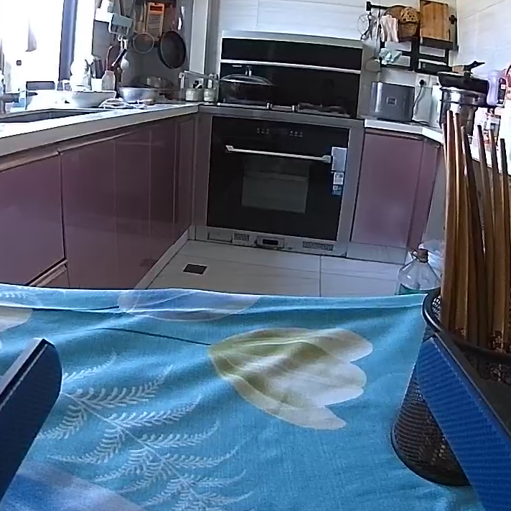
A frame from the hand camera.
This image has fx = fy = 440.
From the image, the width of the oven at column 279, row 186 is estimated at 0.8 meters.
The blue flowered cloth at column 212, row 507 has a depth from the camera of 0.2 meters.
